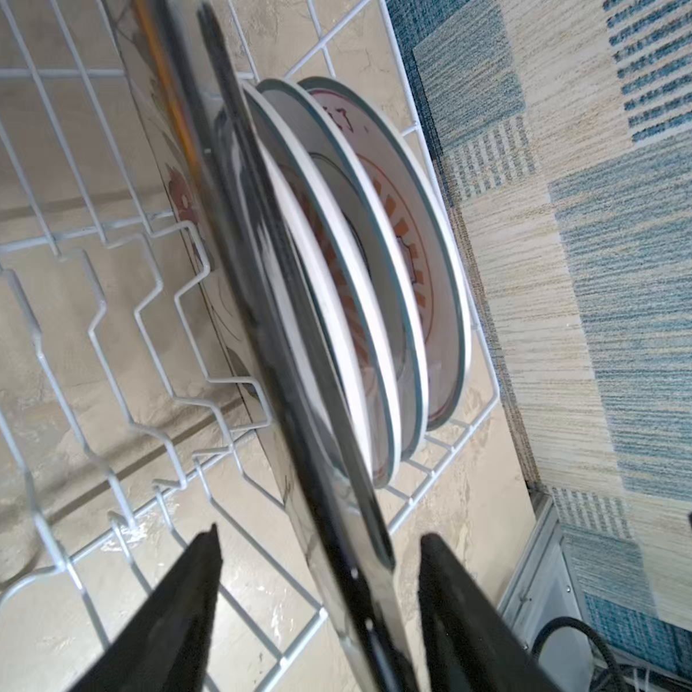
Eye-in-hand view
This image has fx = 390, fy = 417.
Give the horizontal offset in the image from the fingertips to the rack near [126, 234]. (Unit: cm) left 12.6 centimetres
How far in front of the end effector tip, along its axis, is the plate near [399, 179] in cm? approximately 10.4 centimetres
After a 9 centimetres push forward along its pointing axis, is the end effector still shy of the rack near [126, 234]? Return a boolean. true
